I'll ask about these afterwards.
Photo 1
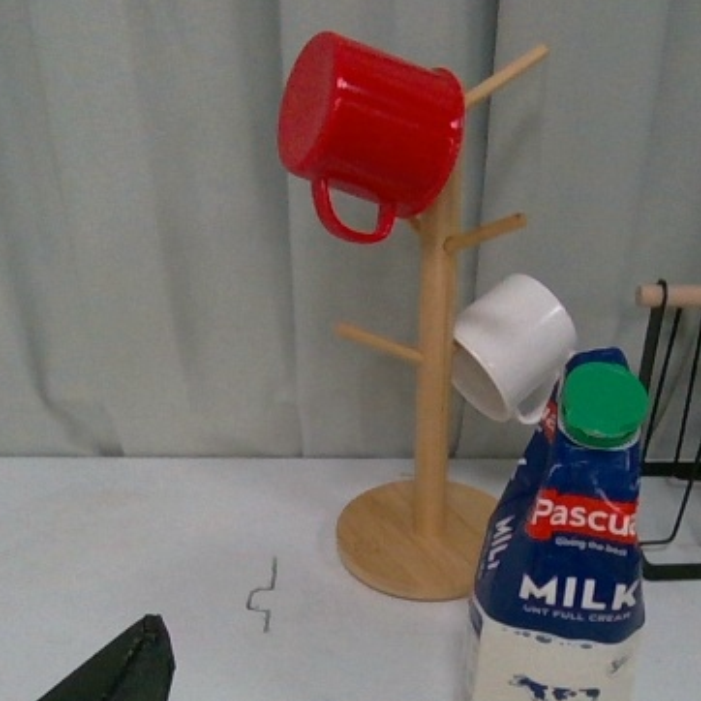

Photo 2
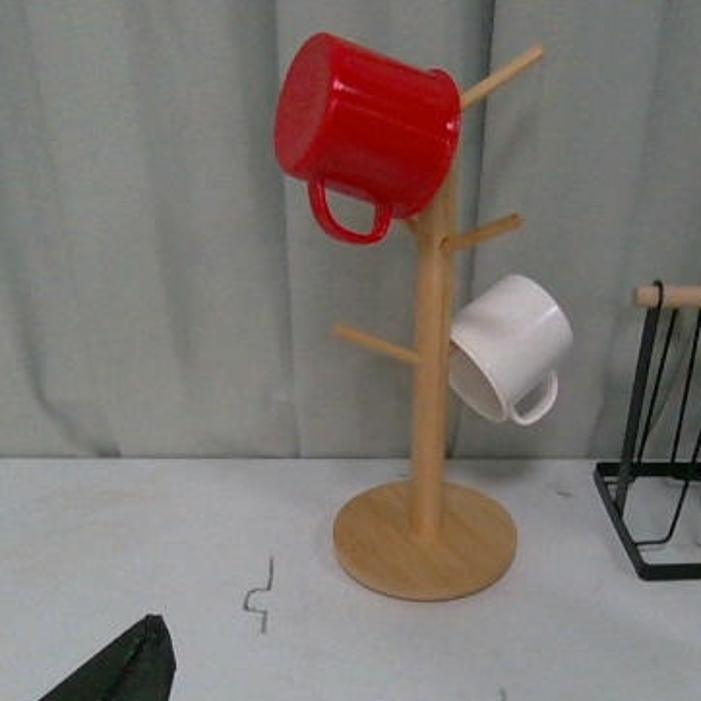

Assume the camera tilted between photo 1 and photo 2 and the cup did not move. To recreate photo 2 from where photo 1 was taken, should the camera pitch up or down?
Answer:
up
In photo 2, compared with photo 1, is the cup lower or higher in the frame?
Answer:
lower
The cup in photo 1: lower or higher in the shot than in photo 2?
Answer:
higher
